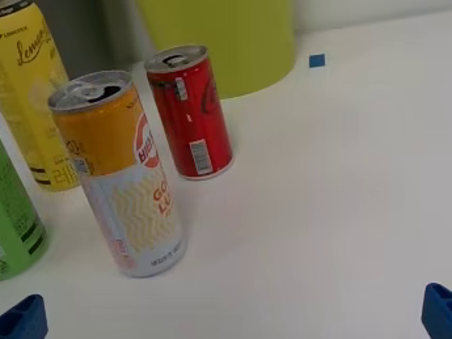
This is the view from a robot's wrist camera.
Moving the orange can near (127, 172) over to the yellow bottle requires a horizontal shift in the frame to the left.
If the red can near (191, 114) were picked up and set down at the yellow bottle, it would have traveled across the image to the left.
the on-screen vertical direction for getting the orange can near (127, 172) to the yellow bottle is up
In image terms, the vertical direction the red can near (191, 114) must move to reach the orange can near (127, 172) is down.
